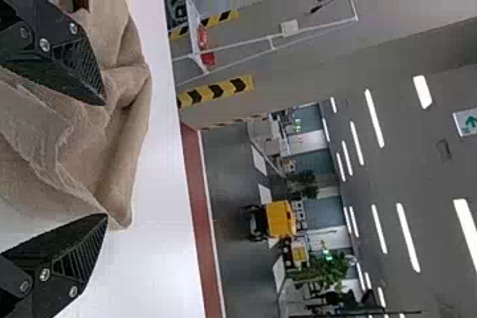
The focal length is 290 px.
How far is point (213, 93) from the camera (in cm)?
236.0
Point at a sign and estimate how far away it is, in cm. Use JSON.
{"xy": [472, 121], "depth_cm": 250.2}
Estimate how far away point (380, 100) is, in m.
5.389
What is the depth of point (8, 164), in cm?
23.8
